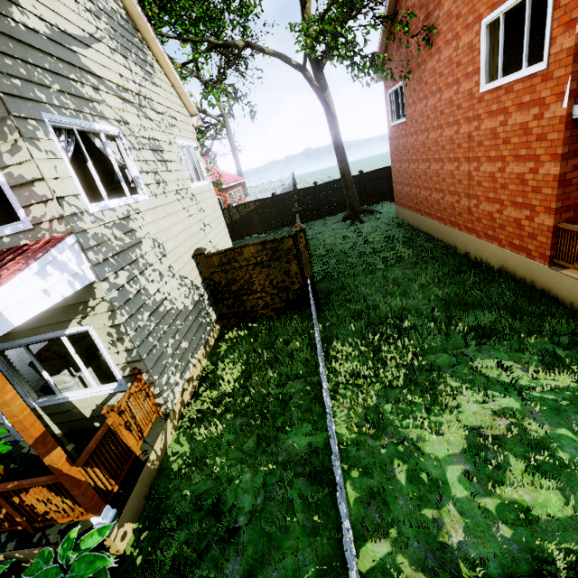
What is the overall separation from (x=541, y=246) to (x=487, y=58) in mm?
4497

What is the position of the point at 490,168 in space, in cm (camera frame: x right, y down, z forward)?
(508, -303, 727)

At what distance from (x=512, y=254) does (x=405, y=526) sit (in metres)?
6.74

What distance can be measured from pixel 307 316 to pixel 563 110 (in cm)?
665

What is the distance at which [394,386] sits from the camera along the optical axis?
5156 millimetres

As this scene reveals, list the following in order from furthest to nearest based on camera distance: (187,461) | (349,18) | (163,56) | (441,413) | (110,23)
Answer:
1. (349,18)
2. (163,56)
3. (110,23)
4. (187,461)
5. (441,413)

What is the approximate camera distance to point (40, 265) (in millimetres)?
3494

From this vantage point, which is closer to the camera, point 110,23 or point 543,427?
point 543,427

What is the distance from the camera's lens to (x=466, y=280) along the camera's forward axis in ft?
25.8

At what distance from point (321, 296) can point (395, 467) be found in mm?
5719

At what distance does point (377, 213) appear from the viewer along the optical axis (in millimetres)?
17938

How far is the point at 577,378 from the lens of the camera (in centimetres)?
442

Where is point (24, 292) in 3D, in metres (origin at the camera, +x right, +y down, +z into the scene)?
(-2.98, 0.04, 3.26)

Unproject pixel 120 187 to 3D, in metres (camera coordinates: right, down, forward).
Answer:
(-4.95, -2.99, 8.50)

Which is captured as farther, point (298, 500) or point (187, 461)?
point (187, 461)

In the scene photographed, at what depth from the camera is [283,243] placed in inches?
306

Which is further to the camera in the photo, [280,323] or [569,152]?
[280,323]

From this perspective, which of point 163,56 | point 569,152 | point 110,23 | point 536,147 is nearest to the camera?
point 569,152

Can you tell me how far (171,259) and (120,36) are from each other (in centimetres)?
525

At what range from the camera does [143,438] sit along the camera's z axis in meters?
4.82

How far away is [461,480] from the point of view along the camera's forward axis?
361 centimetres

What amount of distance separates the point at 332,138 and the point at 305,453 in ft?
49.4

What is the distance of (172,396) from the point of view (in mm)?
5613
